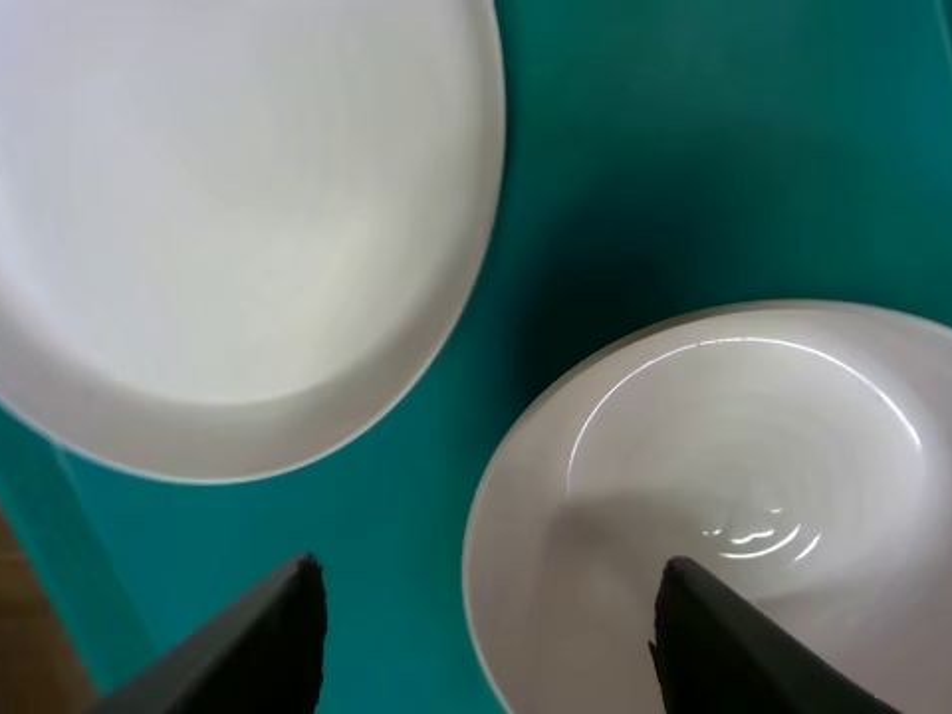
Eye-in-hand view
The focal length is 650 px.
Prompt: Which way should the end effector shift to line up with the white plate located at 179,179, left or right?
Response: Left

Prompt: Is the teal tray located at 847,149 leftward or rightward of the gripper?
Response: Right

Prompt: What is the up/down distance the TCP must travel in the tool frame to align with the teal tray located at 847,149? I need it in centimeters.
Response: Up by 5.4cm

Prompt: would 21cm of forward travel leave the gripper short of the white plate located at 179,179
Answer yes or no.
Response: No

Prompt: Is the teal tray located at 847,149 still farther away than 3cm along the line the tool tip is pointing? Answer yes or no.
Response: Yes

